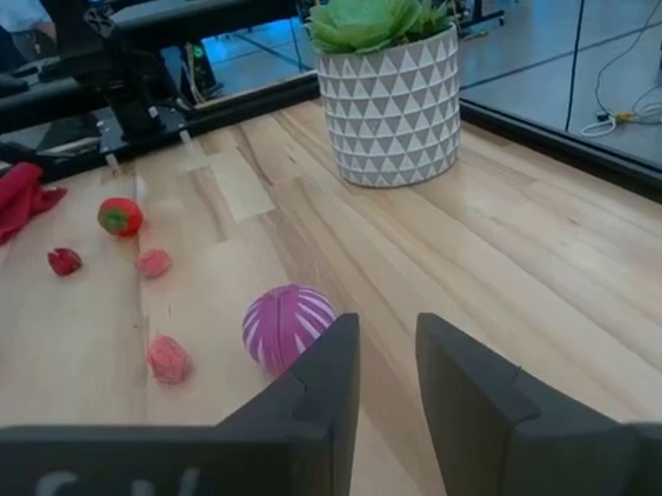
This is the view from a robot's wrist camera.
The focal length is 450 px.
The distance between the lens and the spot at (x=528, y=36) is 377.6 cm.
The vector from the spot at (x=21, y=294) to the spot at (x=657, y=325) has a length of 49.0 cm.
The z-distance from the camera to the spot at (x=635, y=47) is 302.8 cm.
